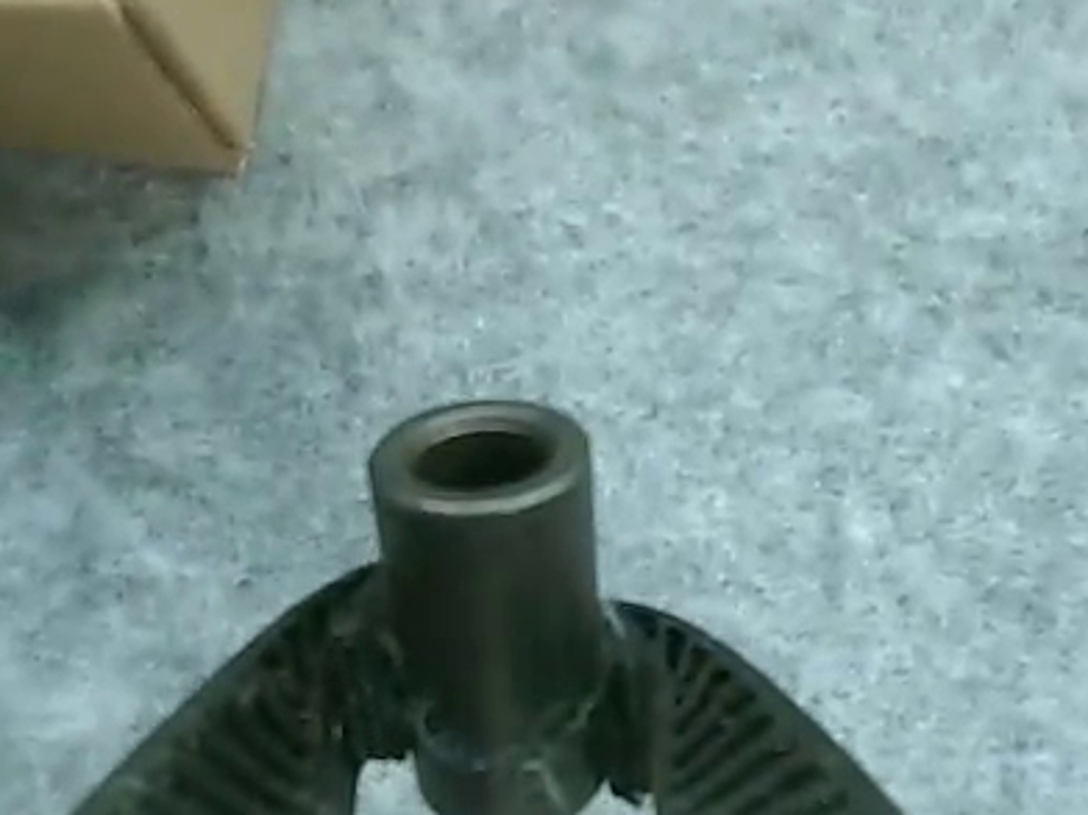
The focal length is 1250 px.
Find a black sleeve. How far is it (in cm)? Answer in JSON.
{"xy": [480, 574], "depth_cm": 10.1}
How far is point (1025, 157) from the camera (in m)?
0.177
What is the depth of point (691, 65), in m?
0.178
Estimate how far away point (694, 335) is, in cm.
17.2
